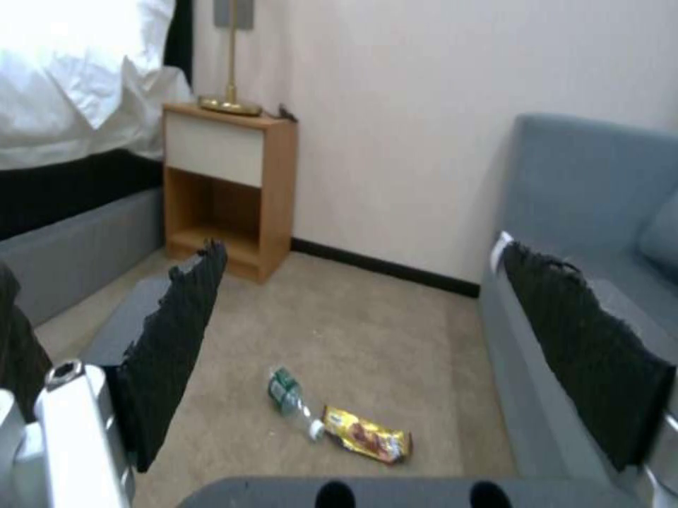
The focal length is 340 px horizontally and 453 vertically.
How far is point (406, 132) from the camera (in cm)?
135.0
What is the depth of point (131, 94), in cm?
98.1
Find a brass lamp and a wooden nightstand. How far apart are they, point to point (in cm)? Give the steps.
Brass lamp: at (217, 103), depth ≈ 117.2 cm
Wooden nightstand: at (229, 164), depth ≈ 117.0 cm
Gap across the image ≈ 16.4 cm
Depth gap = 117.2 - 117.0 = 0.2 cm
Straight-line distance = sqrt(gap across the image^2 + depth gap^2) = sqrt(16.4^2 + 0.2^2) = 16.4 cm
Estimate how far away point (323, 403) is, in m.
0.84
